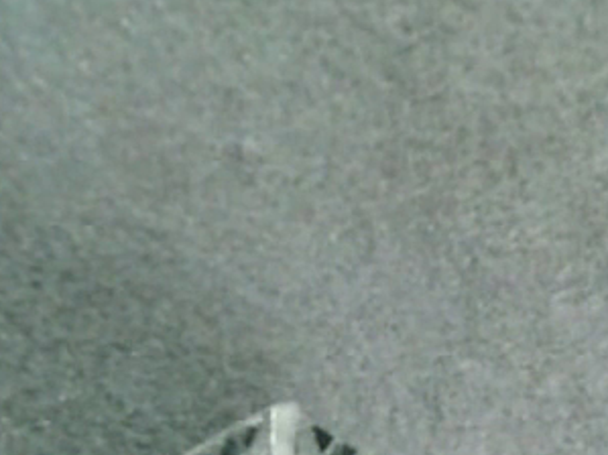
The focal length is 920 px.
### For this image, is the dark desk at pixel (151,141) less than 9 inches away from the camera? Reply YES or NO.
YES

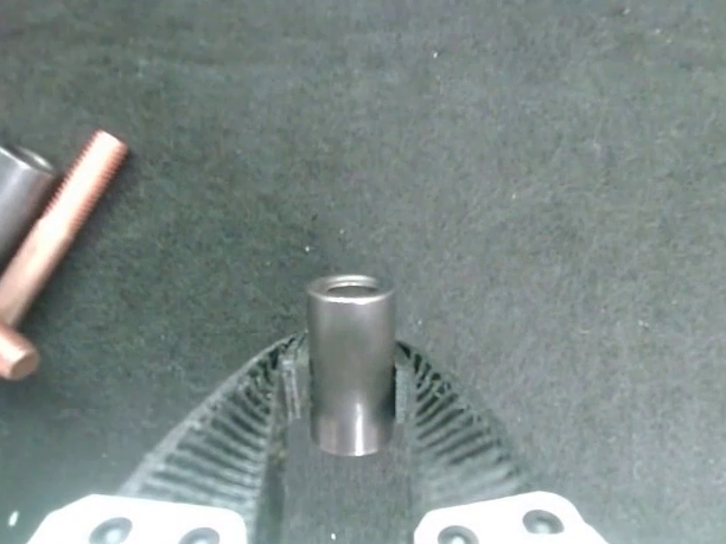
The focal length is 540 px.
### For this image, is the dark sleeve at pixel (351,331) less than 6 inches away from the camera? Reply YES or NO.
YES

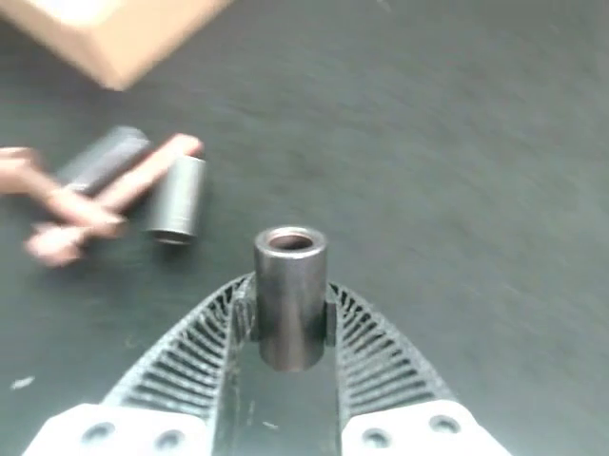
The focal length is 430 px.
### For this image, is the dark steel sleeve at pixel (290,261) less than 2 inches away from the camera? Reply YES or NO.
NO

